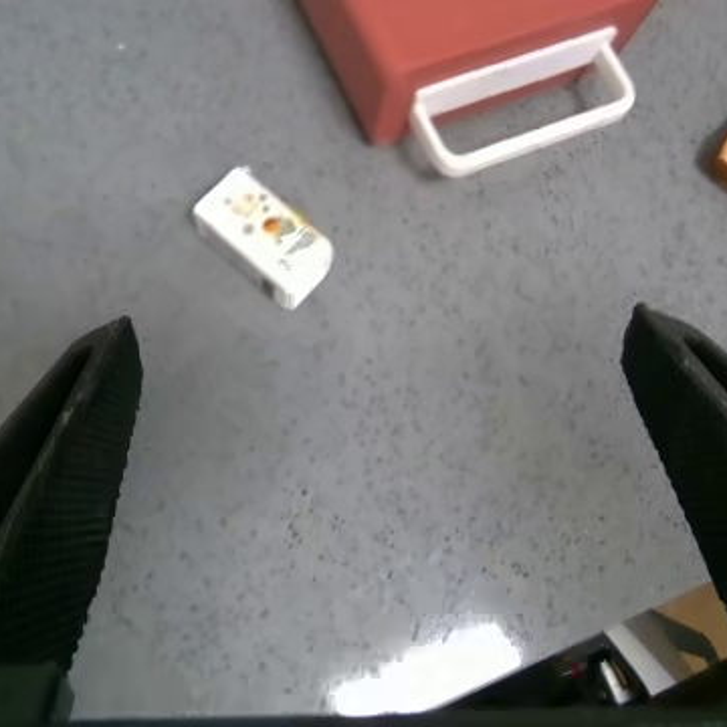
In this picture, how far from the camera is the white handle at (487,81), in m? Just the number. 0.42
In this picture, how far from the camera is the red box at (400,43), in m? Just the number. 0.39
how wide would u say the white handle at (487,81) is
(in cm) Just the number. 6
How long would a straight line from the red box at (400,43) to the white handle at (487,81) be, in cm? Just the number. 7
